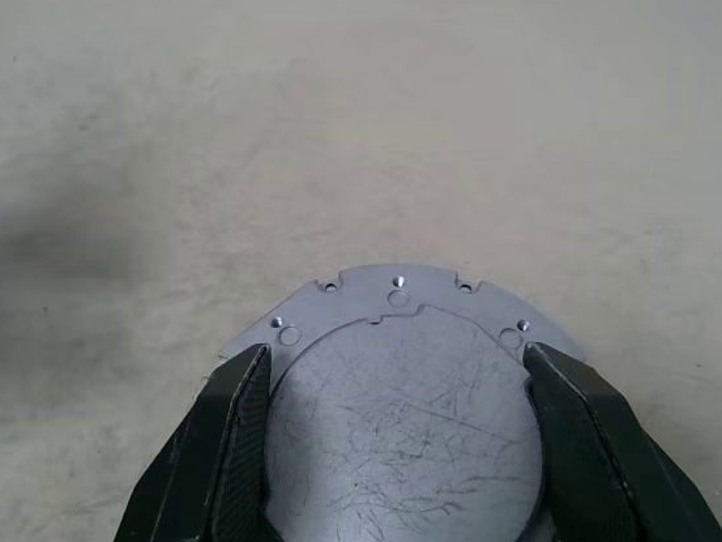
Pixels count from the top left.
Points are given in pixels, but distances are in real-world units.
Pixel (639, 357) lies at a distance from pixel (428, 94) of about 13.3cm.
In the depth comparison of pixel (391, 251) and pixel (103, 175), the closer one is pixel (391, 251).
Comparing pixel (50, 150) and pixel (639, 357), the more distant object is pixel (50, 150).
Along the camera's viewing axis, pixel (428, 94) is 21.5cm out.
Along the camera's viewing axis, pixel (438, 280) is 11.7cm out.
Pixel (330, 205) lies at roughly 17.5cm from the camera.
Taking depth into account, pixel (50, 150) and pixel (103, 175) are 3.6cm apart.
